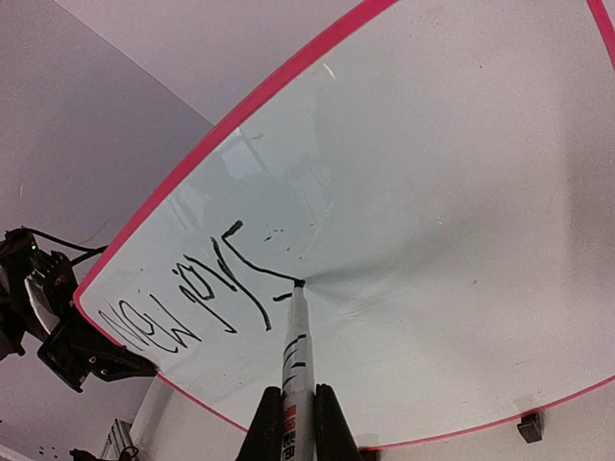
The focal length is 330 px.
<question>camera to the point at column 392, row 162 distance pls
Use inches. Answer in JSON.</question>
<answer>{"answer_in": 4.3}</answer>
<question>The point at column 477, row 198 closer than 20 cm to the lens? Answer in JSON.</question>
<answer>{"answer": true}</answer>
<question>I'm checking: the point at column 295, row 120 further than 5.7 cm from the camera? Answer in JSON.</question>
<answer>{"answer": true}</answer>
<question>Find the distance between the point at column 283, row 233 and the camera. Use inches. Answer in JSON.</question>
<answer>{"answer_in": 5.4}</answer>
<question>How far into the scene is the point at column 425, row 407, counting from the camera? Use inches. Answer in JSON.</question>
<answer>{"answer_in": 8.0}</answer>
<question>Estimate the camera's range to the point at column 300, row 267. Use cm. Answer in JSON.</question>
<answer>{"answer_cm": 14.6}</answer>
